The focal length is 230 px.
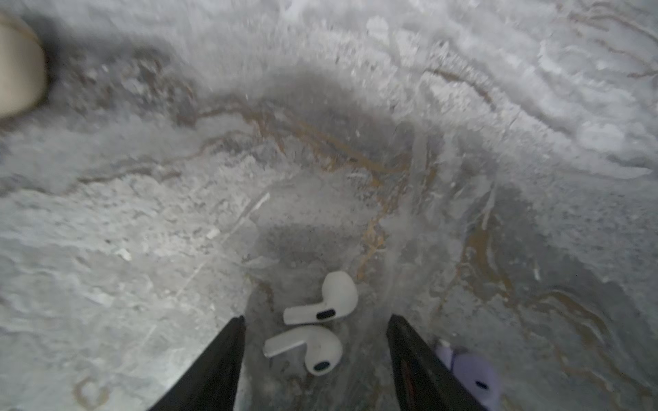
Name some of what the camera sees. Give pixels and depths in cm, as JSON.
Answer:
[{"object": "lavender bud", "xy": [473, 377], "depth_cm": 9.2}]

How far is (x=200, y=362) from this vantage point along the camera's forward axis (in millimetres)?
70

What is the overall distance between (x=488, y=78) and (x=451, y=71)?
2.0 centimetres

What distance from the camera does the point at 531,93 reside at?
0.118 m

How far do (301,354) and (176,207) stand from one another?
8.4 centimetres

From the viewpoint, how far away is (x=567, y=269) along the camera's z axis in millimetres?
106

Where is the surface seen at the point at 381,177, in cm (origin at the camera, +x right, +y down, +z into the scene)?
(3.1, -1.0, 11.1)

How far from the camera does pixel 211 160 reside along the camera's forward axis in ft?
0.366

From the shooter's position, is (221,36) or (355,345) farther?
(221,36)

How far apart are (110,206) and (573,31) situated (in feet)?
0.824

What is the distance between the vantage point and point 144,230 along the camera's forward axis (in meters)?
0.107

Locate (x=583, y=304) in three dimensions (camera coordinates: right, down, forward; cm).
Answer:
(12.0, 4.4, 10.3)

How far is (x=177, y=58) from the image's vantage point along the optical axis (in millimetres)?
119

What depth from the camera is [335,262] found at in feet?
0.345

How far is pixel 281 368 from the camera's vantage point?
0.098 m

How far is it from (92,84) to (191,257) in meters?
0.099

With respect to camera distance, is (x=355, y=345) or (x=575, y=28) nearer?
(x=355, y=345)
